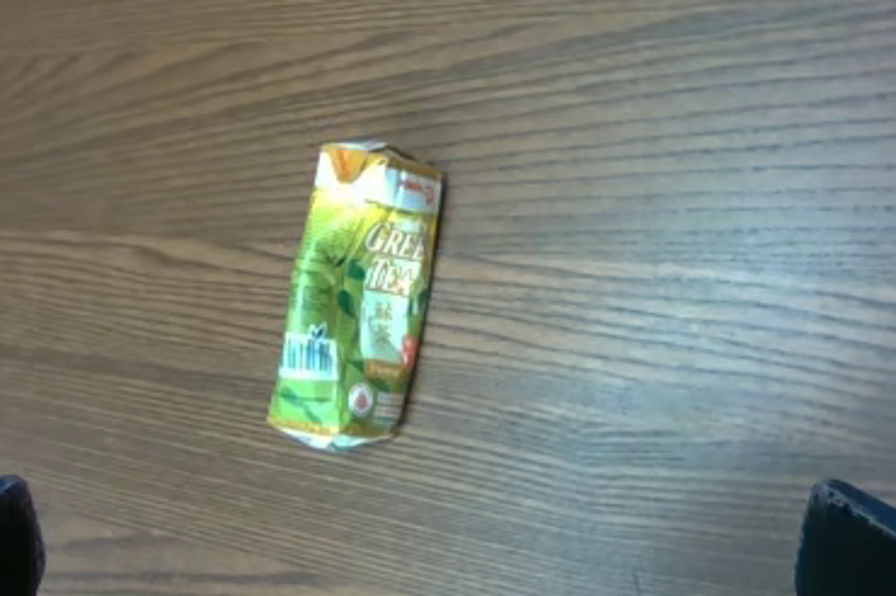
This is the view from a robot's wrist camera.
Q1. Need to know how long the green packet is before moving on. Tell me briefly.
A1. Roughly 13.4 centimeters at its longest.

